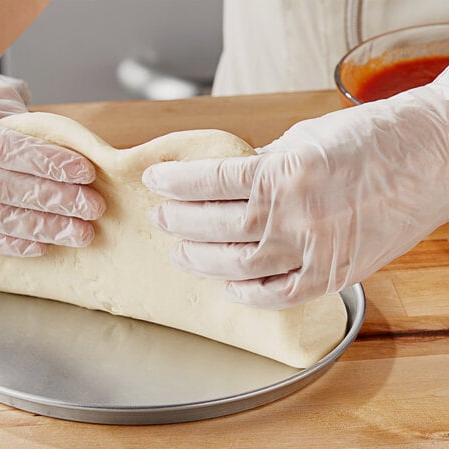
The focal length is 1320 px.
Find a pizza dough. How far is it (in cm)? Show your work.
Location: (144, 254)
Edge pixels: (0, 122), (330, 347)
Span in the image = sqrt((330 - 0)^2 + (347 - 122)^2) = 399 px
Real span ≈ 24.7 cm
Depth = focal length * real span / span in the image = 1320 * 24.7 / 399 = 81.7 cm
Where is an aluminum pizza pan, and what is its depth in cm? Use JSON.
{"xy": [96, 355], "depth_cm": 81.7}
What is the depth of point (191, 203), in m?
0.77
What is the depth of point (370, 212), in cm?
74.2
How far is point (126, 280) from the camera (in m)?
0.84
